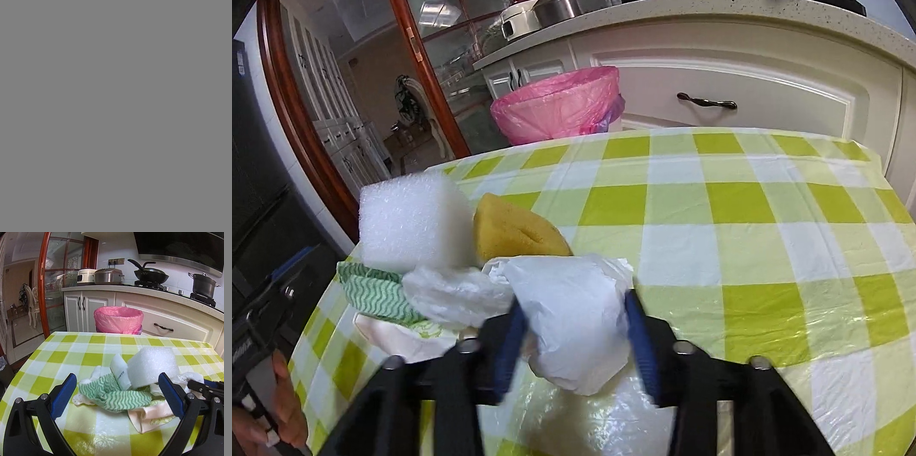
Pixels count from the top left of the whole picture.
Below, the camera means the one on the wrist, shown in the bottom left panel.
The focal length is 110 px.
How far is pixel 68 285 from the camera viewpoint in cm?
125.1

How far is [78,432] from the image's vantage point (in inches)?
4.96

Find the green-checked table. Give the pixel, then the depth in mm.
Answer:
(90, 359), 295 mm

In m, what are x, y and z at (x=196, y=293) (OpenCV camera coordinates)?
(0.596, -0.368, 0.516)

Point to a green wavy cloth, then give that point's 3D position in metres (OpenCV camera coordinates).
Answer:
(116, 395), at (0.006, 0.071, 0.132)

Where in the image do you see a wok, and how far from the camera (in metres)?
[150, 275], 0.637 metres

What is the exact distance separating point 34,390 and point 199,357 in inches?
21.49

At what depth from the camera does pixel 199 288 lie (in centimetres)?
47.6

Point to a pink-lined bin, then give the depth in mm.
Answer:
(119,320), 425 mm

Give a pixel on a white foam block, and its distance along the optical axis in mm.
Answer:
(152, 366), 141 mm

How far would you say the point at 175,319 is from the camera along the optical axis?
52.2 cm

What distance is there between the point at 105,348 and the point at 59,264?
1399mm

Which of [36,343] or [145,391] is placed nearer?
[145,391]

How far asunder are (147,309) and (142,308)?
3.2 centimetres

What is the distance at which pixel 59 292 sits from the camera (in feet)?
3.892

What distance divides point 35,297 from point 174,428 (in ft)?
12.382

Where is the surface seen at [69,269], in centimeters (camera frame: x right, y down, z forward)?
(-61.0, -103.9, 112.7)

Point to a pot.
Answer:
[203, 285]

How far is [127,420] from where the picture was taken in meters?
0.152

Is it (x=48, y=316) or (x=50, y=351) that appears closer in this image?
(x=50, y=351)

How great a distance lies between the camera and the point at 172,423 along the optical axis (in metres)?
0.135

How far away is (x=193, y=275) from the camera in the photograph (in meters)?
0.487
